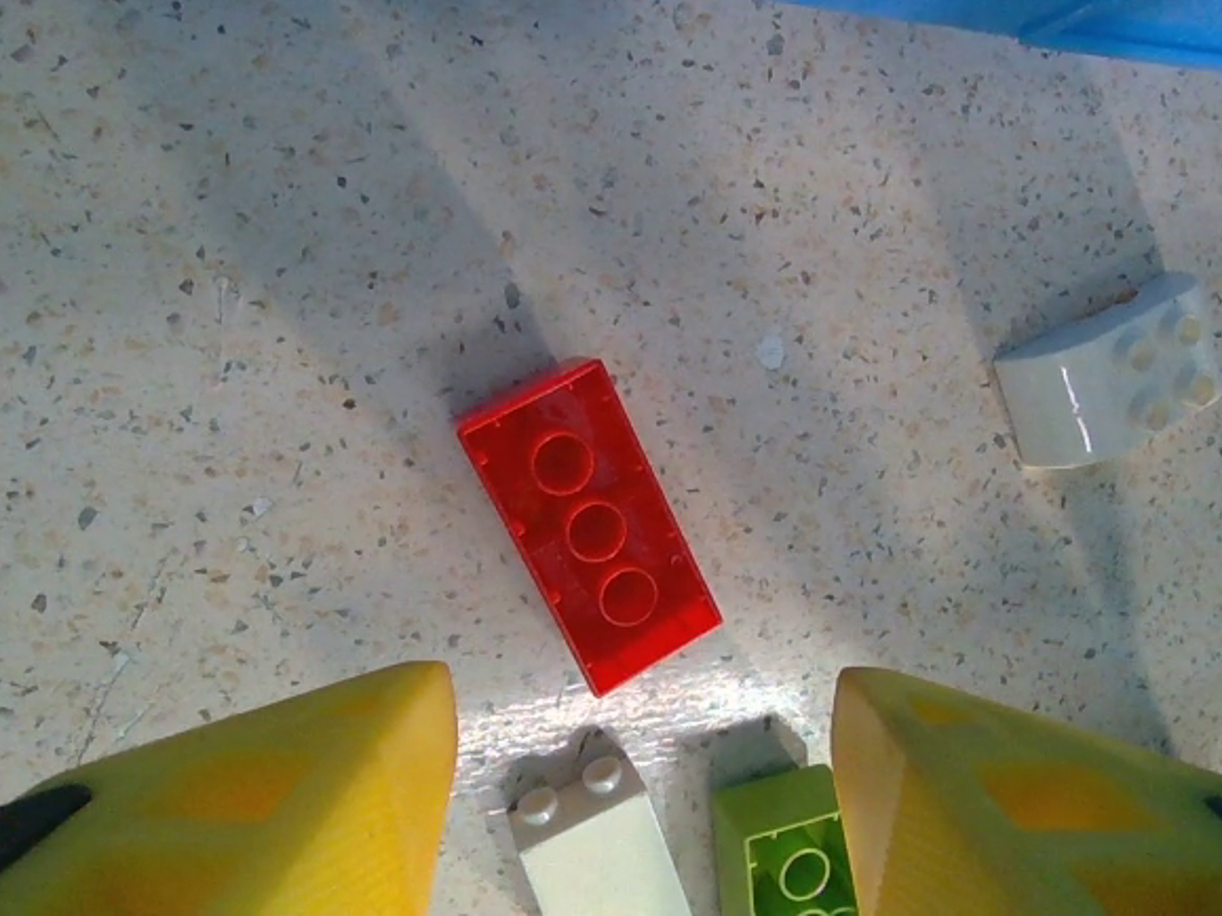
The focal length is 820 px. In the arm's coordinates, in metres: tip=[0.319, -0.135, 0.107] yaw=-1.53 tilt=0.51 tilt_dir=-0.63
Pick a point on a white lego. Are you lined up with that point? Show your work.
White lego: pixel (1117, 376)
Spot straight below the gripper: (521, 550)
Gap right in the picture ≈ 0.149 m
Gap up in the picture ≈ 0.032 m
Picture right, in the arm's axes = (cos(yaw), sin(yaw)) = (cos(-1.53), sin(-1.53)) = (0.041, -0.999)
Picture up, in the arm's axes = (-sin(yaw), cos(yaw)) = (0.999, 0.041)
Move = gap right * picture right + gap up * picture up = 0.149 * (0.041, -0.999) + 0.032 * (0.999, 0.041) = (0.038, -0.148) m
Goal = tip + move = (0.319, -0.135) + (0.038, -0.148) = (0.357, -0.283) m
Distance to move = sqrt(0.038^2 + (-0.148)^2) = 0.153 m
Lined up (within 0.02 m)? 0.153 >= 0.02, so no
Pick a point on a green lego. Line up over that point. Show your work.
Green lego: pixel (784, 864)
Spot straight below the gripper: (521, 550)
Gap right in the picture ≈ 0.061 m
Gap up in the picture ≈ -0.081 m
Picture right, in the arm's axes = (cos(yaw), sin(yaw)) = (cos(-1.53), sin(-1.53)) = (0.041, -0.999)
Picture up, in the arm's axes = (-sin(yaw), cos(yaw)) = (0.999, 0.041)
Move = gap right * picture right + gap up * picture up = 0.061 * (0.041, -0.999) + (-0.081) * (0.999, 0.041) = (-0.078, -0.064) m
Goal = tip + move = (0.319, -0.135) + (-0.078, -0.064) = (0.241, -0.199) m
Distance to move = sqrt((-0.078)^2 + (-0.064)^2) = 0.101 m
Lined up to begin with (within 0.02 m)? 0.101 >= 0.02, so no
